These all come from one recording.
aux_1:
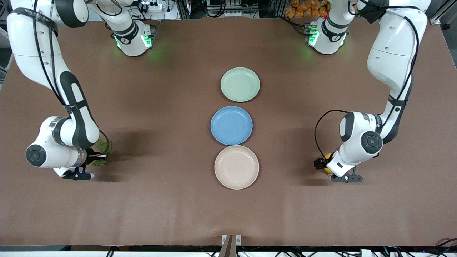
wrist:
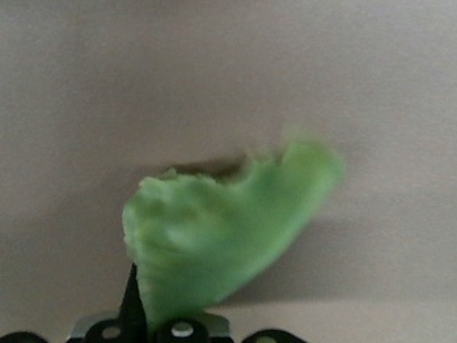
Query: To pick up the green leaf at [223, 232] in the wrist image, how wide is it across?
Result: about 3.2 centimeters
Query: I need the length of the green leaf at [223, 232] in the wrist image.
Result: about 6.0 centimeters
